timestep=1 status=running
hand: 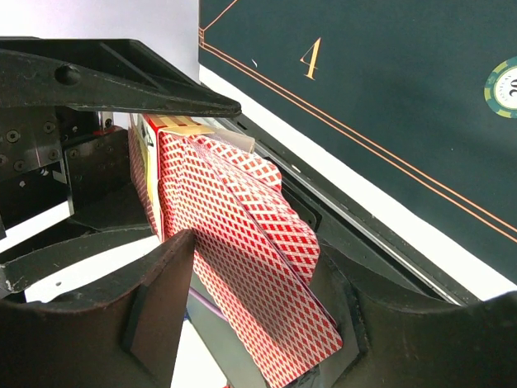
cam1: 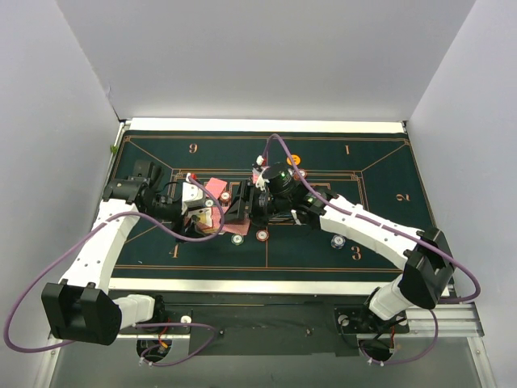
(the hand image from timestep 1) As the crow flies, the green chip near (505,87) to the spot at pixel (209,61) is 17.2 inches.
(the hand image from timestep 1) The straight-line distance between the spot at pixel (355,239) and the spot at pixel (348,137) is 4.8 inches.
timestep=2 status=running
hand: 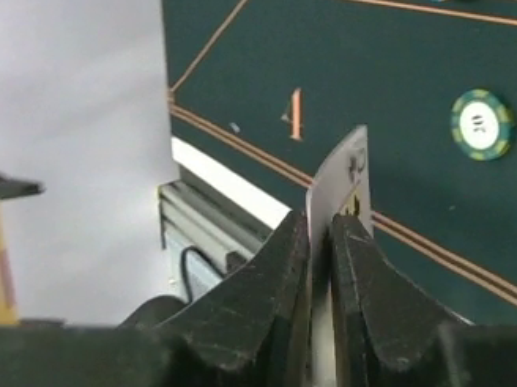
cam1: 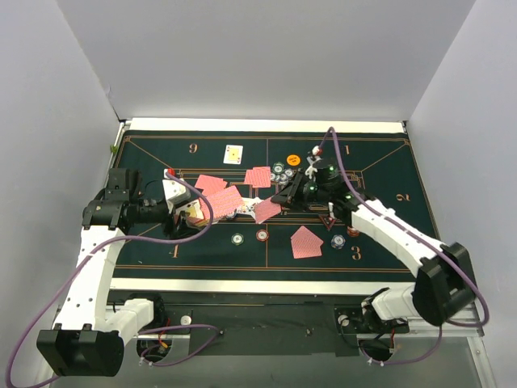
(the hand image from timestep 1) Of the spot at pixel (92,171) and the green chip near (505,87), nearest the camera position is the spot at pixel (92,171).
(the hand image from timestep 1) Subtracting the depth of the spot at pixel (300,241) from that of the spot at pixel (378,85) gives 7.9 inches.
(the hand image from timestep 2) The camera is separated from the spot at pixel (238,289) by 3.8 inches.
